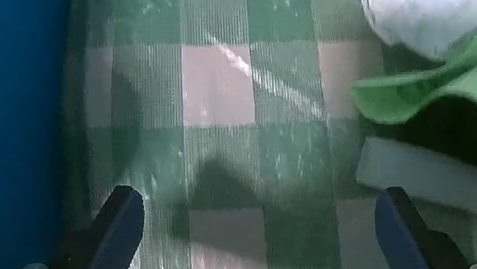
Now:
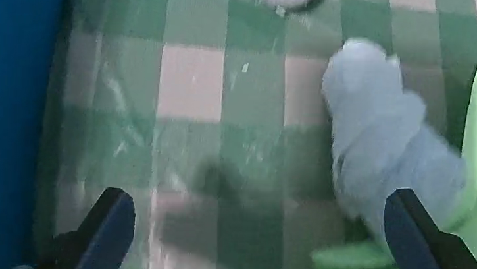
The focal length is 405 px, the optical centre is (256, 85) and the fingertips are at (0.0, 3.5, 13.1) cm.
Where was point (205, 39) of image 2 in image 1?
out of view
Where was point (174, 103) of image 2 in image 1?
out of view
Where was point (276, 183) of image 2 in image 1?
[307, 26]
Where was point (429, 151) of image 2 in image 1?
out of view
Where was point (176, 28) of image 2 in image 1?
out of view
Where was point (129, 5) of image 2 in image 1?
out of view
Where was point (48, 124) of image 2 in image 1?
[75, 4]
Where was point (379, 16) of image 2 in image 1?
out of view
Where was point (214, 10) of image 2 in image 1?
out of view
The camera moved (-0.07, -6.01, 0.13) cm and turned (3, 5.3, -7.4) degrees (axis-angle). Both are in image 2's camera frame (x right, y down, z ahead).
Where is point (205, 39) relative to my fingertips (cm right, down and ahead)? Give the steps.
In image 1: out of view, so can't triangulate
Depth ≈ 19.5 cm
Right of the camera = (x − centre x) × depth ÷ focal length = (205 − 256) × 19.5 ÷ 405 = -2.5 cm
Down from the camera = (y − centre y) × depth ÷ focal length = (39 − 85) × 19.5 ÷ 405 = -2.2 cm
From the fingertips = (right, down, depth) − fingertips = (-2.5, -2.2, 19.5) − (0.0, 3.5, 13.1) = (-2.5, -5.7, 6.4) cm
Between the fingers? no
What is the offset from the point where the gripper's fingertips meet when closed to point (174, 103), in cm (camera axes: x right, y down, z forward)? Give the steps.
In image 1: out of view, so can't triangulate
Depth ≈ 18.3 cm
Right of the camera = (x − centre x) × depth ÷ focal length = (174 − 256) × 18.3 ÷ 405 = -3.7 cm
Down from the camera = (y − centre y) × depth ÷ focal length = (103 − 85) × 18.3 ÷ 405 = 0.8 cm
From the fingertips = (right, down, depth) − fingertips = (-3.7, 0.8, 18.3) − (0.0, 3.5, 13.1) = (-3.7, -2.7, 5.2) cm
Between the fingers? no
